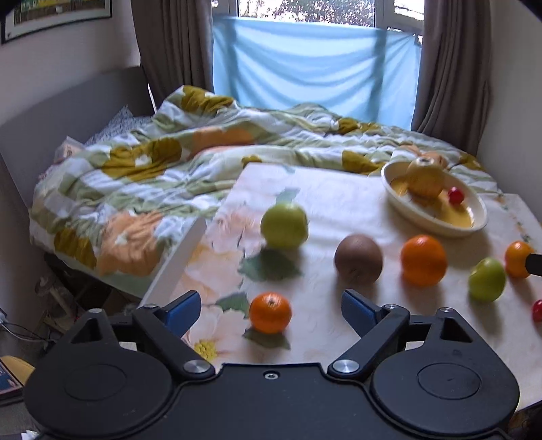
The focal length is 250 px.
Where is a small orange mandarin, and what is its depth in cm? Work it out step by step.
Position in the image: (270, 312)
Opposite edges: (249, 312), (291, 312)
Span in pixels = 291 − 249 = 42 px
Physical span ≈ 3.6 cm
Depth = focal length × physical span / span in pixels = 250 × 3.6 / 42 = 21.4 cm
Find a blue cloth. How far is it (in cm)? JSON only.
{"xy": [360, 72], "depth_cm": 123.0}
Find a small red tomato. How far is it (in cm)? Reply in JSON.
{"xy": [456, 196], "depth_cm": 34.3}
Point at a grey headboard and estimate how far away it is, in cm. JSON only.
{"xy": [81, 110], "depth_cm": 83.9}
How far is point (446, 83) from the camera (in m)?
0.970
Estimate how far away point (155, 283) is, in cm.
20.6
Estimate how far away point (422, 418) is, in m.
0.037
